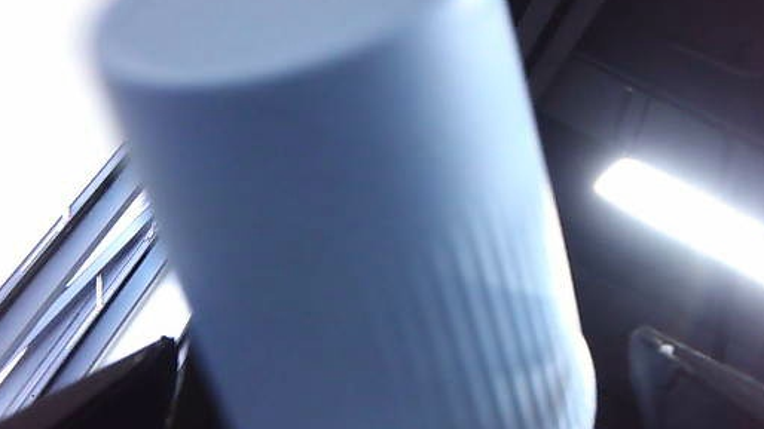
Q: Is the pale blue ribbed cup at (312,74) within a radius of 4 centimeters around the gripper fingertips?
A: no
